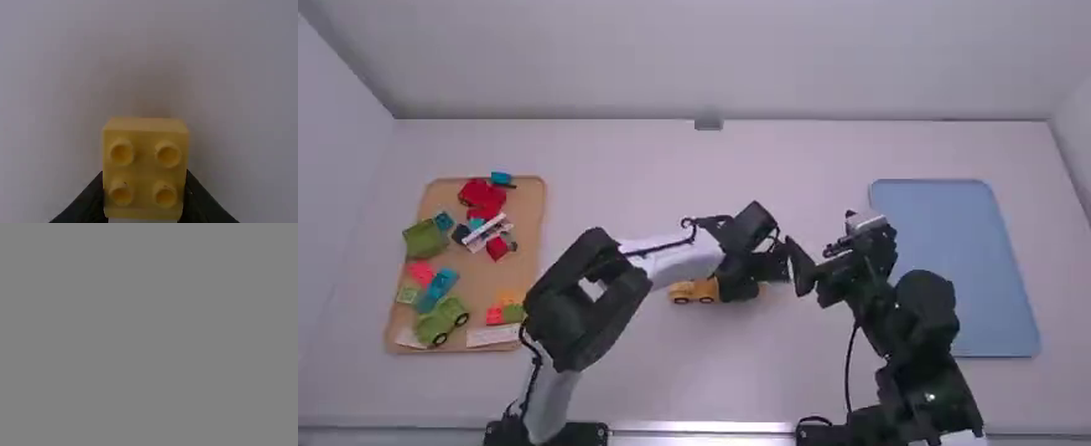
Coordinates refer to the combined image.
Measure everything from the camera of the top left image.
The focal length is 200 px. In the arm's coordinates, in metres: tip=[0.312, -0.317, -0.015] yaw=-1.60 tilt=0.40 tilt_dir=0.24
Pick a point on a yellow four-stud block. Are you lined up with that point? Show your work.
Yellow four-stud block: at (144, 172)
Spot straight below the gripper: (144, 179)
Gap right in the image: about 0.003 m
Gap up in the image: about 0.012 m
Image right, in the arm's axes = (cos(yaw), sin(yaw)) = (cos(-1.60), sin(-1.60)) = (-0.029, -1.000)
Image up, in the arm's axes = (-sin(yaw), cos(yaw)) = (1.000, -0.029)
Move = gap right * image right + gap up * image up = 0.003 * (-0.029, -1.000) + 0.012 * (1.000, -0.029) = (0.012, -0.003) m
New position = tip + move = (0.312, -0.317) + (0.012, -0.003) = (0.324, -0.320) m
Length of the move = sqrt(0.012^2 + (-0.003)^2) = 0.012 m
Lined up (within 0.02 m)? 0.012 < 0.02, so yes
